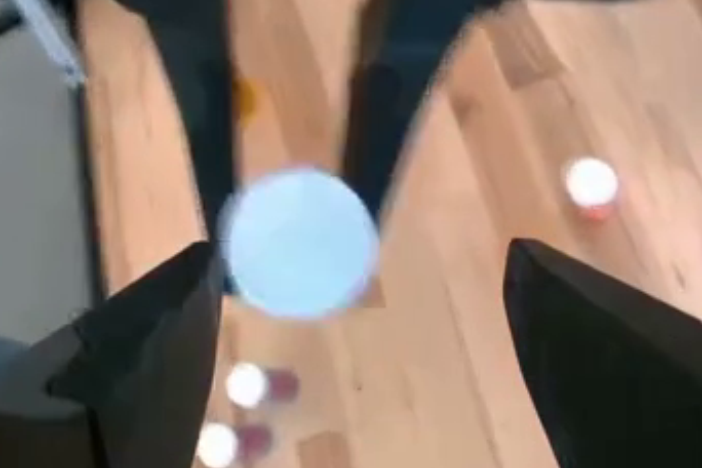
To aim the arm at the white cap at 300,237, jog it 1.2 cm to the left and 0.0 cm up.
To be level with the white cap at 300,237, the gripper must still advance 1.0 cm.
